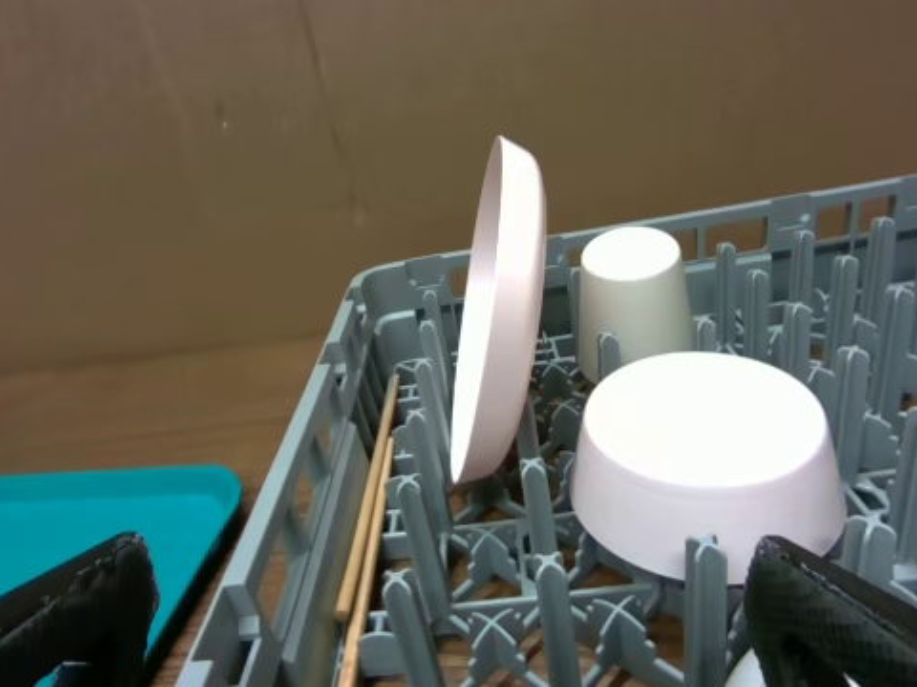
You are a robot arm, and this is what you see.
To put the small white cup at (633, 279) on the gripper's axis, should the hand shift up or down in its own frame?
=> down
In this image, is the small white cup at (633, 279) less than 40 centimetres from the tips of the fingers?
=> yep
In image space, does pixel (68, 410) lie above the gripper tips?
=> yep
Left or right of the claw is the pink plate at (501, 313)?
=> right
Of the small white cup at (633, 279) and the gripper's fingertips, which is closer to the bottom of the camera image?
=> the gripper's fingertips
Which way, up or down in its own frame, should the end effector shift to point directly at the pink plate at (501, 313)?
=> down
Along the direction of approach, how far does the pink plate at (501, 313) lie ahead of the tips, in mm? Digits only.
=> 162
